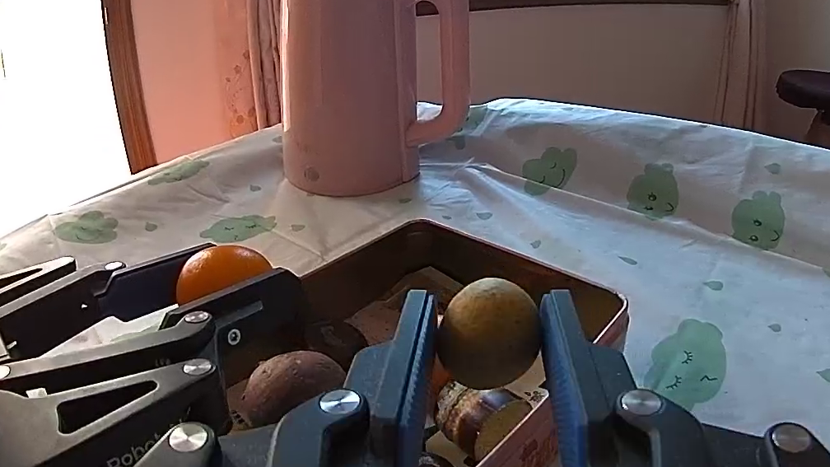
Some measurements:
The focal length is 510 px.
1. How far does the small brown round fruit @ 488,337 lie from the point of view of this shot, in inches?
4.3 inches
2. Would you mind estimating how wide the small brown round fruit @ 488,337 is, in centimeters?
2.6 centimeters
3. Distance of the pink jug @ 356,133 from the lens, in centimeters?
44.1 centimeters
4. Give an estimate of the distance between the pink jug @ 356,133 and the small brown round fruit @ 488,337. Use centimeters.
35.9 centimeters
